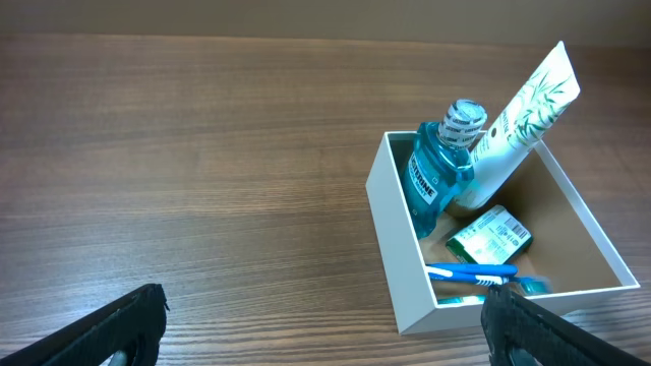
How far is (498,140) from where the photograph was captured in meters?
0.319

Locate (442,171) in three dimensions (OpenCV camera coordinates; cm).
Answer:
(10.6, -1.1, 30.0)

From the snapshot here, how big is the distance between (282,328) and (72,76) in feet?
1.625

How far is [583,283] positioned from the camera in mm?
324

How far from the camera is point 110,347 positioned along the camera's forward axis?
7.2 centimetres

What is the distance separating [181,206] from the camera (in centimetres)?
39.0

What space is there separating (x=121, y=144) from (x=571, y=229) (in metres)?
0.541

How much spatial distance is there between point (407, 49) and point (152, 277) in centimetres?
57.2

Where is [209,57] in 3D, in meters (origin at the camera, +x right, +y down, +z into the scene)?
(-0.199, -0.215, 0.559)

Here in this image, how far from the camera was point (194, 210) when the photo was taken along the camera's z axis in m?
0.389

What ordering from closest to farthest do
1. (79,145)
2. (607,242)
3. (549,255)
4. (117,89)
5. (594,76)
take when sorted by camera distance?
(607,242), (549,255), (79,145), (117,89), (594,76)

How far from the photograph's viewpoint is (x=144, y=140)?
442 millimetres

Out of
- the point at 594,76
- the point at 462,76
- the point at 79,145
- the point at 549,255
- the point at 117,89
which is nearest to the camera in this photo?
the point at 549,255

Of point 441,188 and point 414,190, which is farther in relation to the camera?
point 414,190

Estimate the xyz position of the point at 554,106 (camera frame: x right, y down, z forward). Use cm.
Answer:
(18.1, -6.1, 25.9)

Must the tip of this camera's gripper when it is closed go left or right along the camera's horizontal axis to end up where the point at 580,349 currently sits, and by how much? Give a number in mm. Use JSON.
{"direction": "right", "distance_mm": 48}

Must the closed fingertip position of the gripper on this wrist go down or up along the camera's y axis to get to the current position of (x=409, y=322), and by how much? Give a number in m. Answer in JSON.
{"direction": "down", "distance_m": 0.094}

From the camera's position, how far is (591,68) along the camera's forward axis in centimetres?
66.6

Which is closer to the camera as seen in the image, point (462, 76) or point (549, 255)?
point (549, 255)

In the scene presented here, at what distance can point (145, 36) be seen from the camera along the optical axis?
0.577 metres

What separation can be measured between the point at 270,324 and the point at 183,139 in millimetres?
273

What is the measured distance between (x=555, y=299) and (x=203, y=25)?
2.077 ft

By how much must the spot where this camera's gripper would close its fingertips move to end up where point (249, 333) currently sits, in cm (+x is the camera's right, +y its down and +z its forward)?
(-7.3, 11.1, 22.3)

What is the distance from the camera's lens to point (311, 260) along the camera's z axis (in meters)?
0.367

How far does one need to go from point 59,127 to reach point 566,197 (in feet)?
2.051

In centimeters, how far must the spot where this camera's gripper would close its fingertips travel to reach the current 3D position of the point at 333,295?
26.6

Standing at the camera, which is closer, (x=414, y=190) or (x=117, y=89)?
(x=414, y=190)
